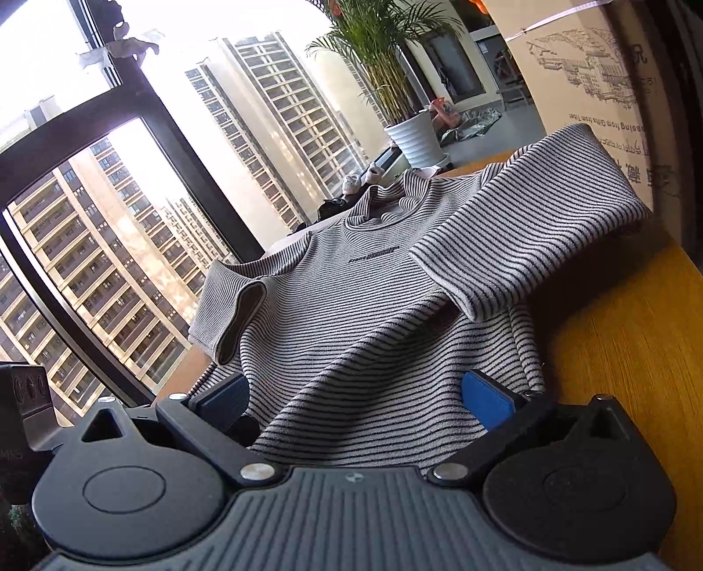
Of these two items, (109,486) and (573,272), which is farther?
(573,272)

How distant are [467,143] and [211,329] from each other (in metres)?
2.601

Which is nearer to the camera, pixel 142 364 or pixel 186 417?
pixel 186 417

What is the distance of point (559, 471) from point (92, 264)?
114.7cm

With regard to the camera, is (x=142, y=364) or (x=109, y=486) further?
(x=142, y=364)

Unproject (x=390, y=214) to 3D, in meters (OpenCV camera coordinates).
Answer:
(0.041, -0.097, 0.368)

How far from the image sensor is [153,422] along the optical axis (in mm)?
76

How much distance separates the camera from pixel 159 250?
1020mm

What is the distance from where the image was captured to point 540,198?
0.523ft

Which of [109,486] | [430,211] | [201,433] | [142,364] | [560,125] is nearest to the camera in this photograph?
[109,486]

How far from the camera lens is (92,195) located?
783 mm

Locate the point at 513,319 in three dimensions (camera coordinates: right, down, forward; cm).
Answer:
(8.1, 1.1, 15.4)

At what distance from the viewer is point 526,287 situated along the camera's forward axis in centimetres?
14.7

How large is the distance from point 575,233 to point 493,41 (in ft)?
13.072

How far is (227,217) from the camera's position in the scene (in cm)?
113.7

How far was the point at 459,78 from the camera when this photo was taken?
3.104 metres

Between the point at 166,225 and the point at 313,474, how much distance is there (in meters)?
1.239

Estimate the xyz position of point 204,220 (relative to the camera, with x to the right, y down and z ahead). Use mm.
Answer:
(-577, -299, 1146)

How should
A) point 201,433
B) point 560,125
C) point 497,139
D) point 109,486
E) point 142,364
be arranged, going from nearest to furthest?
point 109,486 → point 201,433 → point 560,125 → point 142,364 → point 497,139

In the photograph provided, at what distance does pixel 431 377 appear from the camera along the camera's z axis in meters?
0.155

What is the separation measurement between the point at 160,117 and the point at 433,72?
11.311ft

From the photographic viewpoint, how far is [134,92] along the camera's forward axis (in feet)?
2.628

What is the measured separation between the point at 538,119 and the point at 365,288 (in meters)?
2.731
